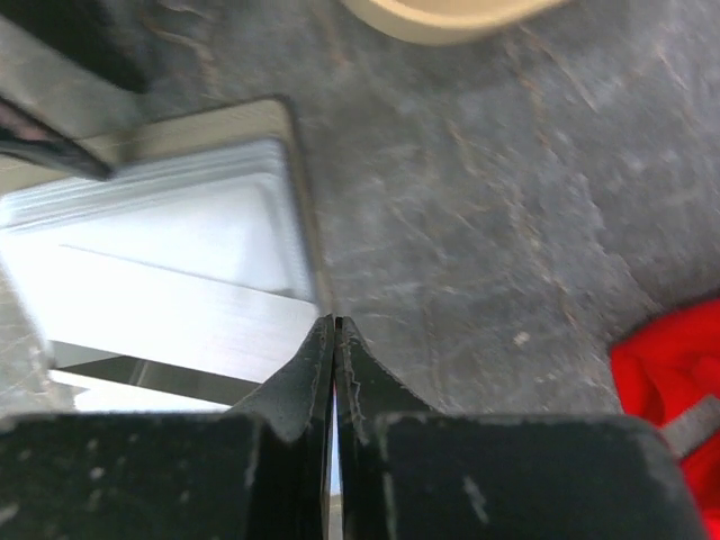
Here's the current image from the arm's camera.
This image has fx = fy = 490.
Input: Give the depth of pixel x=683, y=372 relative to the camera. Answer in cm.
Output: Its depth is about 16.5cm.
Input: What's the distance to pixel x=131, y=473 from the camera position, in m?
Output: Around 0.031m.
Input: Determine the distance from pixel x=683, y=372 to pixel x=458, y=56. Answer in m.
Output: Approximately 0.127m.
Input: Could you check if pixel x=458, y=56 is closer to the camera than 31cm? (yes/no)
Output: Yes
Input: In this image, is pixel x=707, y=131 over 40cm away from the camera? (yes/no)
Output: No
